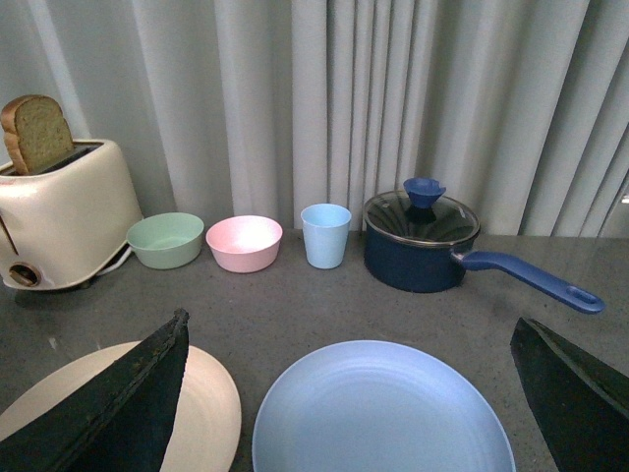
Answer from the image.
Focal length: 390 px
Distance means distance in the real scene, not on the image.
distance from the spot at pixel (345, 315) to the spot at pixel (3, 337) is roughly 0.427 m
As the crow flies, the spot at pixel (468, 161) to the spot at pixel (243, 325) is 0.434 m.
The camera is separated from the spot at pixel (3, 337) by 0.478 m.
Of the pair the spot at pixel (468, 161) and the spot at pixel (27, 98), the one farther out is the spot at pixel (468, 161).
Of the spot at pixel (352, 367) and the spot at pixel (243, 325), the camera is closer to the spot at pixel (352, 367).
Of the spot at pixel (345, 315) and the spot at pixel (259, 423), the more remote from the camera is the spot at pixel (345, 315).
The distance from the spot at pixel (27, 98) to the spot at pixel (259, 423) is 0.516 m.
